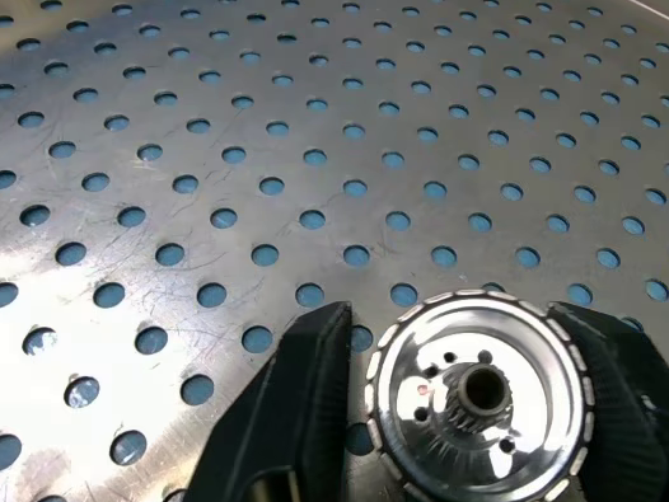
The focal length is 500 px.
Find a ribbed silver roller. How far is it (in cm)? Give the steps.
Pixel: (480, 388)
Opposite edges: (368, 404), (590, 404)
Span in the image = 590 - 368 = 222 px
Real span: about 3.7 cm
Depth = focal length * real span / span in the image = 500 * 3.7 / 222 = 8.3 cm
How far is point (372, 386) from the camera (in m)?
0.088
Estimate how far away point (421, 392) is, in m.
0.088
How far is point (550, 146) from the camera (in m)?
0.153
